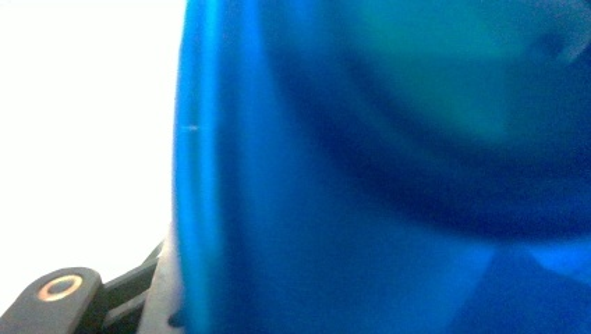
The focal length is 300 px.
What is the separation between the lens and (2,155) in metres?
0.183

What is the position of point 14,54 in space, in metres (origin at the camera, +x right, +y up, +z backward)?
(-0.190, 0.076, -0.203)

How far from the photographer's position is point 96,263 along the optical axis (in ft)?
0.547

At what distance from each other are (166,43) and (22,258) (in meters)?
0.155

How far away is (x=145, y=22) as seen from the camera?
21.3 centimetres

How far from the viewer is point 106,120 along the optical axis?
0.628ft

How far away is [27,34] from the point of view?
0.208 metres

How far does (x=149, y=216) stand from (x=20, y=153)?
92 mm

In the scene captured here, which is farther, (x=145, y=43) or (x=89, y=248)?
(x=145, y=43)

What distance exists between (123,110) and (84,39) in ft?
0.213

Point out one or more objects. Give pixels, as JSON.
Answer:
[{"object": "blue translucent container", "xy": [363, 181]}]

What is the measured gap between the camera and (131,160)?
0.184 metres

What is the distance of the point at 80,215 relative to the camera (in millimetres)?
174

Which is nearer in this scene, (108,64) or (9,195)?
(9,195)

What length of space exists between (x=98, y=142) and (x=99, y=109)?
23mm

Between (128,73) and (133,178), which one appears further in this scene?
(128,73)

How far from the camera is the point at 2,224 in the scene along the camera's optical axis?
171 millimetres

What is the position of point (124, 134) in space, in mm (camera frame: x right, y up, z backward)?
(-107, 21, -189)
